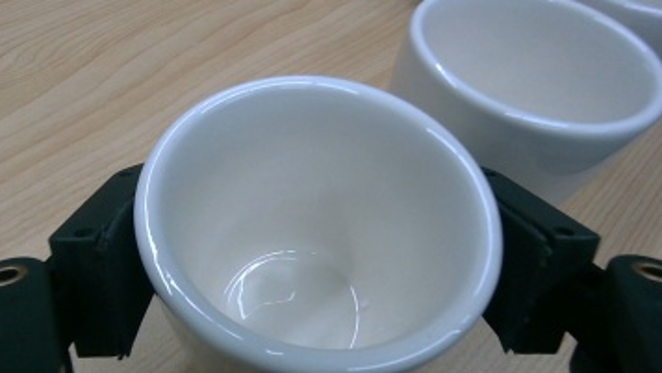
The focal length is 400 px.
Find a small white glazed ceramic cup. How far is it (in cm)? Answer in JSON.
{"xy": [542, 82], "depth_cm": 12.3}
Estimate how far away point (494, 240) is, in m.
0.07
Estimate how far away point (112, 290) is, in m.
0.07
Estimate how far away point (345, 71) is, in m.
0.20
